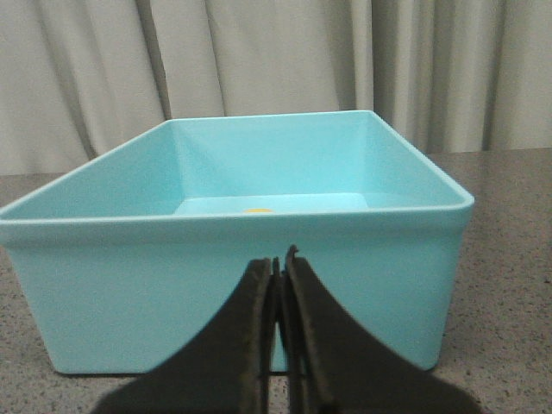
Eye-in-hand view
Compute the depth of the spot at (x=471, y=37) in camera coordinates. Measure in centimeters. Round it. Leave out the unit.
63
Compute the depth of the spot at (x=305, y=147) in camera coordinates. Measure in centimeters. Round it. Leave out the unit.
50
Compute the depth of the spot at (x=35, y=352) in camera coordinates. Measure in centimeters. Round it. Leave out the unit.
27
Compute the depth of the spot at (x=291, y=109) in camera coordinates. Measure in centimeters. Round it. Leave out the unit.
67
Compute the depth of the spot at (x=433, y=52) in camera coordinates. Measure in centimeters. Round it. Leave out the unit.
68
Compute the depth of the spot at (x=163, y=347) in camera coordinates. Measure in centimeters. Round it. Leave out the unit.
23
